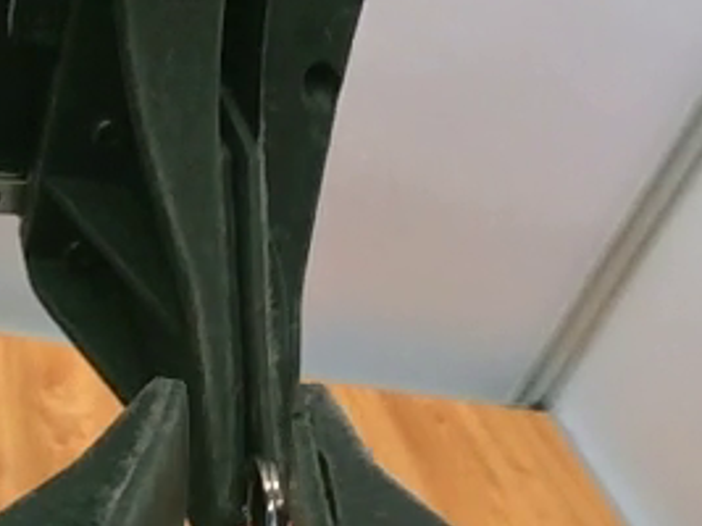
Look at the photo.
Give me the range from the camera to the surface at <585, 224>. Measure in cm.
106.5 cm

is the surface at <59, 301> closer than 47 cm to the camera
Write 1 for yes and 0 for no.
1

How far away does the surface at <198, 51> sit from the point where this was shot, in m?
0.173 m

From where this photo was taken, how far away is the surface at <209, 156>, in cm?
17.4 cm

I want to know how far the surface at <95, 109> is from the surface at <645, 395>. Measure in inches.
36.4 in

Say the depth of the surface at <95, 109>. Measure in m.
0.192 m

